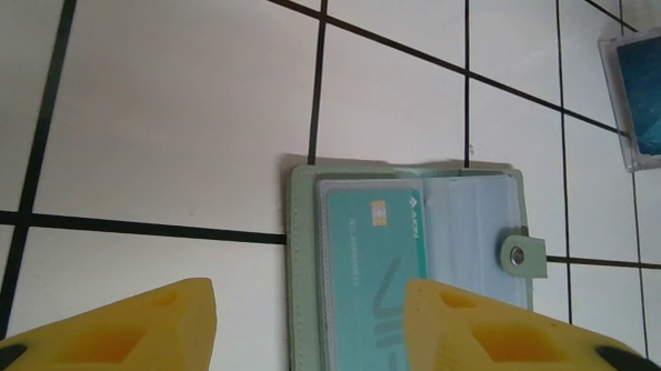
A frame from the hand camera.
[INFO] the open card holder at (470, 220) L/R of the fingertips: right
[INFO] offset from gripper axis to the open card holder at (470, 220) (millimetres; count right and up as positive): 86, -68
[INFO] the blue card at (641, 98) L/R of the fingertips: right
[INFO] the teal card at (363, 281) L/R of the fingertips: right
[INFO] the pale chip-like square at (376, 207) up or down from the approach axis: down
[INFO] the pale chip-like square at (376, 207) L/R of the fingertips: right
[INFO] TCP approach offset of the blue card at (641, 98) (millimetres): 244
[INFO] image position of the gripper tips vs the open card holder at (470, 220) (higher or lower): lower
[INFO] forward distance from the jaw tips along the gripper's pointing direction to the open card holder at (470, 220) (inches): 4.7
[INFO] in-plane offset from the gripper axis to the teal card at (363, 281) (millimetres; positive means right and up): 24, -63
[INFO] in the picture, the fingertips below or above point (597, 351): above
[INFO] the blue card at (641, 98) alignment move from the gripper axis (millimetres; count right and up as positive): 255, -47
